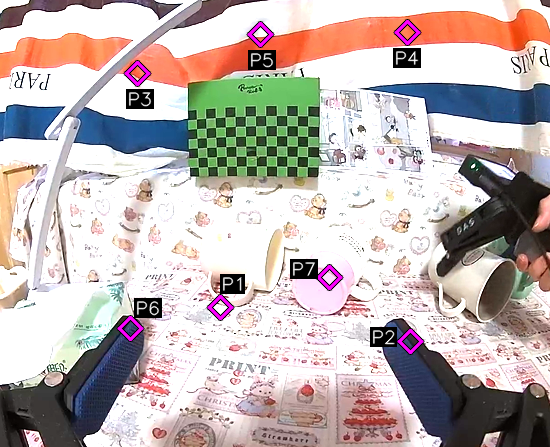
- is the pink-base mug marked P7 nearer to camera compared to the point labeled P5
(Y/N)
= Y
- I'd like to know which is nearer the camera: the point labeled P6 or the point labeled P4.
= point labeled P6
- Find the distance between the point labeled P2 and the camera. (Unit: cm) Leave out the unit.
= 8.4
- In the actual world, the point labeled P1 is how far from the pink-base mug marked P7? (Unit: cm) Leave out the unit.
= 13.1
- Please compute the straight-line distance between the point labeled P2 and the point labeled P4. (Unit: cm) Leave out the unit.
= 55.4
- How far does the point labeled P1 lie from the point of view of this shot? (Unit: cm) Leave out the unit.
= 31.5
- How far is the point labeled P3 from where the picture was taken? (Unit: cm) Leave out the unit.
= 36.4
